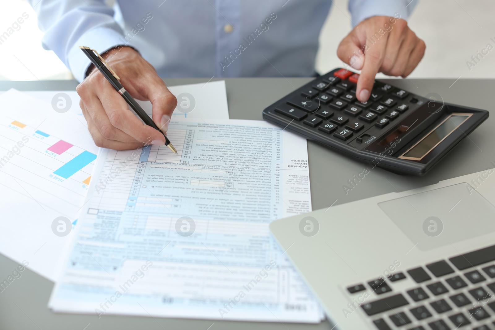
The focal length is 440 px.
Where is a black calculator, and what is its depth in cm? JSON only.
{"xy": [376, 122], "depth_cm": 42.9}
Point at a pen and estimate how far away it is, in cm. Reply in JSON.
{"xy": [122, 90], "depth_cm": 40.5}
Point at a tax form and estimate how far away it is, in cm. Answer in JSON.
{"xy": [193, 228], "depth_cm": 35.2}
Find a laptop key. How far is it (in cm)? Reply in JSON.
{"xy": [384, 305], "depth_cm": 29.7}
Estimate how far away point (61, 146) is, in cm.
43.1
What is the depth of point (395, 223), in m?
0.356
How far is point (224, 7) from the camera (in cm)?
57.7
